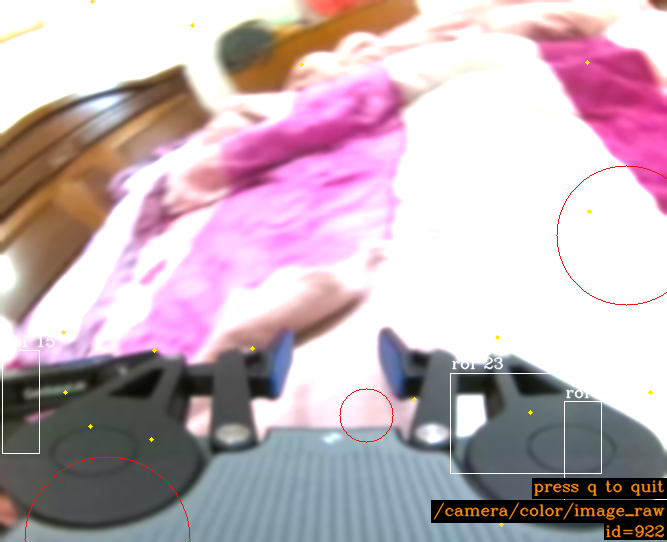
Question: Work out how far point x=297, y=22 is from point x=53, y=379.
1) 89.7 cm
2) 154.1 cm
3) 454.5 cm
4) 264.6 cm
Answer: 4

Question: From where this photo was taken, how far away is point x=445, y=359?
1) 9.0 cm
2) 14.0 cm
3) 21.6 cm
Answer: 1

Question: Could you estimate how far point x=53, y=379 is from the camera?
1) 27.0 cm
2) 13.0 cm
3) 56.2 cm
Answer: 2

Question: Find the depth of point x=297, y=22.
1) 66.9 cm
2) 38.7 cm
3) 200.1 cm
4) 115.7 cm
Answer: 3

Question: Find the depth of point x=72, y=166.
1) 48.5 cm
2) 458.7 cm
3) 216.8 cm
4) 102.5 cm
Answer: 4

